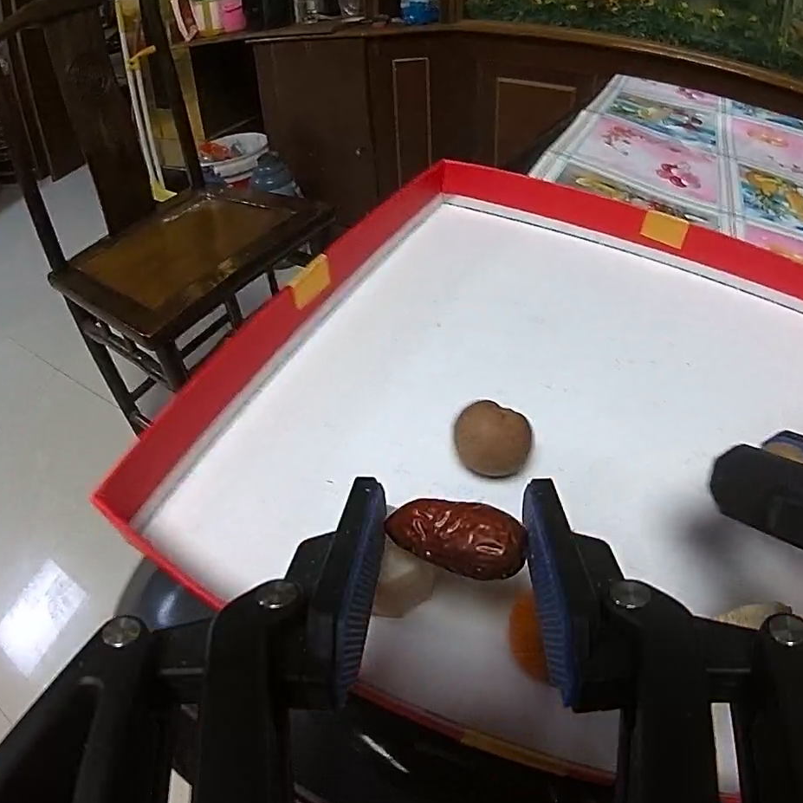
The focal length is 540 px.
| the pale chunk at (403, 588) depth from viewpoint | 13.2 cm. |
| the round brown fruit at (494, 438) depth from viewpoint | 16.2 cm. |
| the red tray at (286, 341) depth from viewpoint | 21.1 cm. |
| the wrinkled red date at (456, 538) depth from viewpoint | 11.0 cm. |
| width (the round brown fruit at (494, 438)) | 2.6 cm. |
